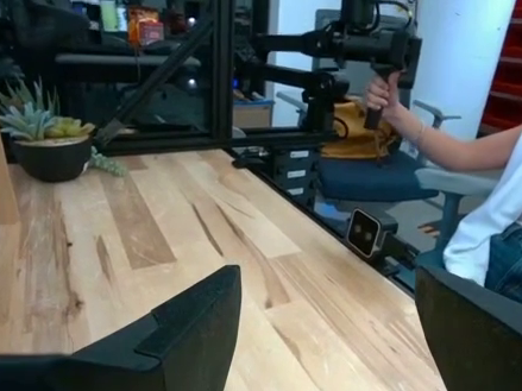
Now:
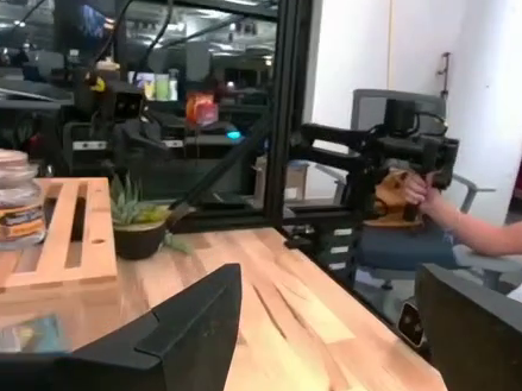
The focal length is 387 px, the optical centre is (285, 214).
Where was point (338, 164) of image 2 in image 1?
[293, 81]
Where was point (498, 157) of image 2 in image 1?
[467, 90]
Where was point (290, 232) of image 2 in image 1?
[240, 153]
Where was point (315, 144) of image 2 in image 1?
[270, 60]
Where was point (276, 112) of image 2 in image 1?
[216, 11]
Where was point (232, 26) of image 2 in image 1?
out of view
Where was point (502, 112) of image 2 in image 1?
[472, 42]
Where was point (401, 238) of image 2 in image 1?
[366, 169]
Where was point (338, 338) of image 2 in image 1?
[282, 252]
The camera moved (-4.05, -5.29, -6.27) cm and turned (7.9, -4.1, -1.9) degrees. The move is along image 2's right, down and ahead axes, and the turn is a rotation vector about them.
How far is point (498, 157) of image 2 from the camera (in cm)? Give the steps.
In image 1: (467, 90)
Lens distortion: small
Corrected for the turn = (467, 90) rotated by (-7.9, 4.1, 1.9) degrees = (498, 150)
Disparity in y = 150 − 157 = -7 px, too small to triangulate
Depth ≈ 329.0 cm
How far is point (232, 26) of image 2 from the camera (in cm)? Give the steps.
In image 1: out of view, so can't triangulate
Depth ≈ 337.7 cm
